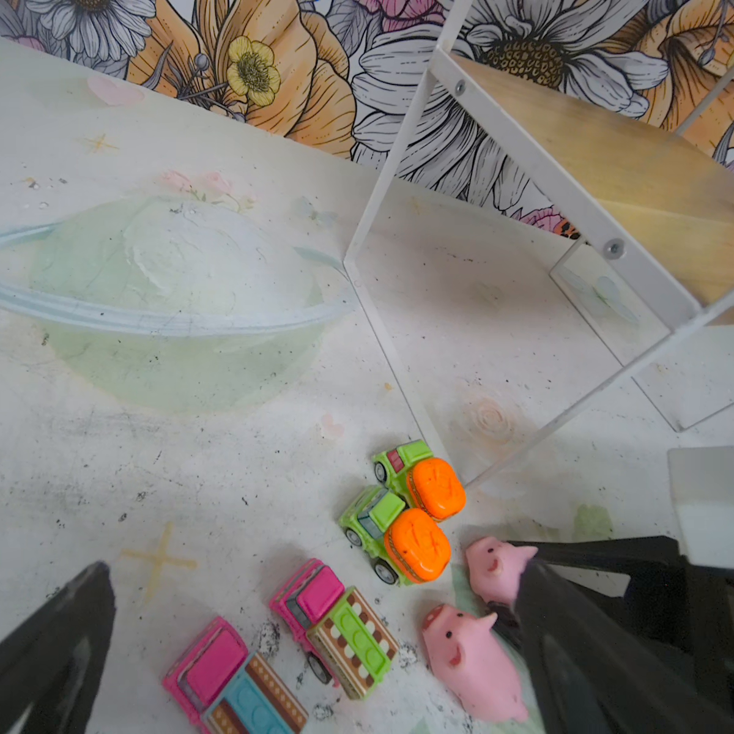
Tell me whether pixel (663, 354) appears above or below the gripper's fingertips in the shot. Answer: above
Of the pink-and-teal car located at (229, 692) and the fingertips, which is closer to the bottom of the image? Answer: the pink-and-teal car located at (229, 692)
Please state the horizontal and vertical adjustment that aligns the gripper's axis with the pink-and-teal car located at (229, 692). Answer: 0.030m to the left; 0.075m down
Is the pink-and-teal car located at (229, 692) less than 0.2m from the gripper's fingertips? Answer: yes
